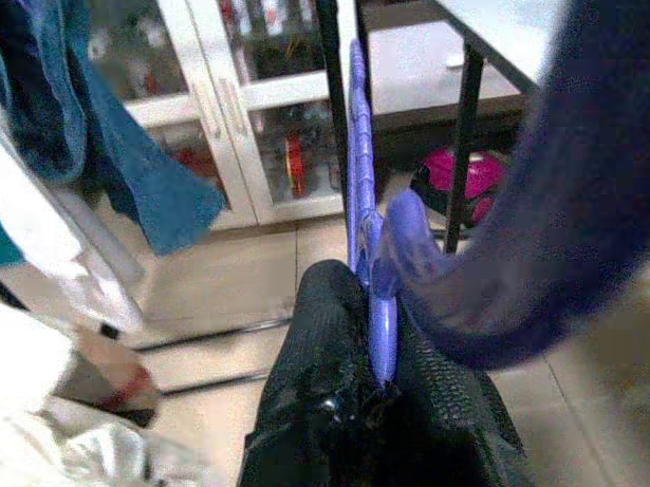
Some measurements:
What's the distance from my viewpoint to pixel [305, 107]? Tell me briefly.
Somewhere near 109.7 cm.
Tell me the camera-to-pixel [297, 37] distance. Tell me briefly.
About 98.0 cm.
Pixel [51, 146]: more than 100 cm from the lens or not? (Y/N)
N
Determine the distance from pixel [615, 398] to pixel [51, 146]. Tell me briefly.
103.8 cm or so.
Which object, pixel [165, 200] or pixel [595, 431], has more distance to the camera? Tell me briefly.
The farther one is pixel [595, 431].
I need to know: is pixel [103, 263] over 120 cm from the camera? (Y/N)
N
